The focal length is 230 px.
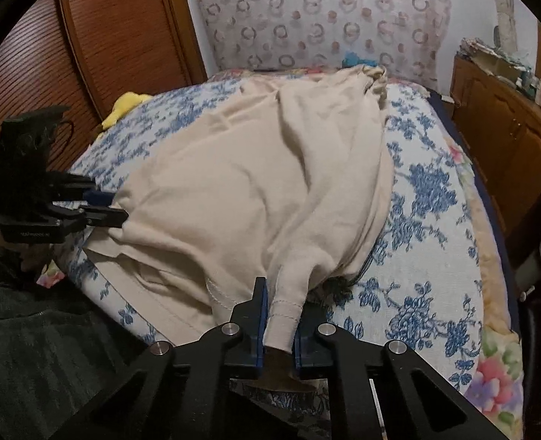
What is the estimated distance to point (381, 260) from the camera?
0.133 meters

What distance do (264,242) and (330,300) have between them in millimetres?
55

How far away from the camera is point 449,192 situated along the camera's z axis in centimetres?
15.5

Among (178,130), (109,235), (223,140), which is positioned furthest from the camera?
(178,130)

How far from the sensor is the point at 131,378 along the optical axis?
4.8 centimetres

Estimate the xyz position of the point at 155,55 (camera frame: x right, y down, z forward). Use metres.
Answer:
(-0.664, -0.951, 0.960)

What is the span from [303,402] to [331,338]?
0.197 ft

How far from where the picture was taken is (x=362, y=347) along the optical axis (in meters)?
0.066

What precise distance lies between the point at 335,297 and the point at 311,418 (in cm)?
8.2

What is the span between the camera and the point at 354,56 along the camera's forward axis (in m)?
1.516

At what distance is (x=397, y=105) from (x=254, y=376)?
0.338 meters

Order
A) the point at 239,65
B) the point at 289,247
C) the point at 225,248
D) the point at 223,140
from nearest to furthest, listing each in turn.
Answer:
the point at 289,247, the point at 225,248, the point at 223,140, the point at 239,65

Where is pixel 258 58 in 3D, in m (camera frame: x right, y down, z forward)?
(-0.128, -1.545, 1.821)

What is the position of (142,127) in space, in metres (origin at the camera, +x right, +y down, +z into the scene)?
(-0.254, -0.183, 0.383)

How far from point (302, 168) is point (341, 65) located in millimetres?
2060

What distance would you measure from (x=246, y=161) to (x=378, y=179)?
0.370 ft

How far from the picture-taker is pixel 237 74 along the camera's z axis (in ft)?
4.283

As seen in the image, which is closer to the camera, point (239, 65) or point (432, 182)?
point (432, 182)

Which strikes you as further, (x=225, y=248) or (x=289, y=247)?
(x=225, y=248)

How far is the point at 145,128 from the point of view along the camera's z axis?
377mm

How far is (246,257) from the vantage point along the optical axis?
144 millimetres

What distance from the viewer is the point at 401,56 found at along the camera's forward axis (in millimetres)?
1341

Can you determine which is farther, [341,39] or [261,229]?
[341,39]
